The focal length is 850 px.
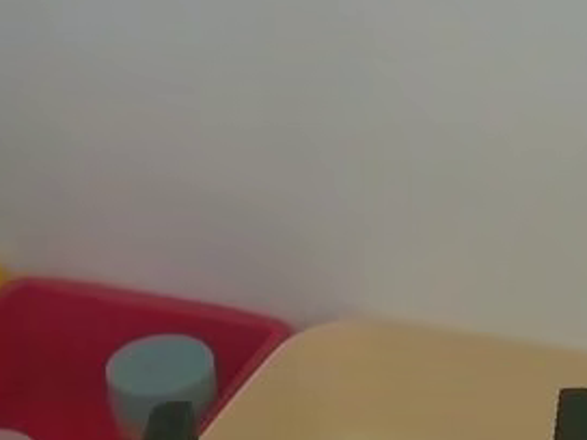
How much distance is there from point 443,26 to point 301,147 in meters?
0.094

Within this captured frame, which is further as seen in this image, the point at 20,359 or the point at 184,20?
the point at 20,359

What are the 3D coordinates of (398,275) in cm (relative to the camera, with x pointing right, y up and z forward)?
(5.3, -2.8, 42.8)

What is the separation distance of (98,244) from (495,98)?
0.246 metres

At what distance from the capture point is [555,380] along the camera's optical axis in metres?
0.405

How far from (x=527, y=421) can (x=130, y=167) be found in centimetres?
25.0

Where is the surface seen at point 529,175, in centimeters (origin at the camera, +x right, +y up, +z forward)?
(10.8, 2.0, 38.2)

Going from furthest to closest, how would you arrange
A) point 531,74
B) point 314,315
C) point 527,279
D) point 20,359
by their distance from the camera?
point 20,359
point 314,315
point 527,279
point 531,74

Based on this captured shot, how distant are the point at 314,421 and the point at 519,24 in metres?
0.224

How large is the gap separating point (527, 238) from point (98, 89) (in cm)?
23.7

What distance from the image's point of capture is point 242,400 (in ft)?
1.254

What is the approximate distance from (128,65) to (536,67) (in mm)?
209

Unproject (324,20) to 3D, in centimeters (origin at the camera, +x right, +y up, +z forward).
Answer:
(1.5, 9.2, 39.7)

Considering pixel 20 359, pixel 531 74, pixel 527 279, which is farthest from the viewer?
pixel 20 359

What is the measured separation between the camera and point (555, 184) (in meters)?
0.378

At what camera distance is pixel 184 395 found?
376 millimetres

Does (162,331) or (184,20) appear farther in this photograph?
(162,331)

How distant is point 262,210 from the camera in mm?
446

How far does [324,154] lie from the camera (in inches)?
16.58

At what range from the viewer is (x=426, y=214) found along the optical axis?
41.0 cm

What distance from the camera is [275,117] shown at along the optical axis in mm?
425

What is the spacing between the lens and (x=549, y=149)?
0.373 metres

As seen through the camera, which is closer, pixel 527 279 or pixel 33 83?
pixel 527 279
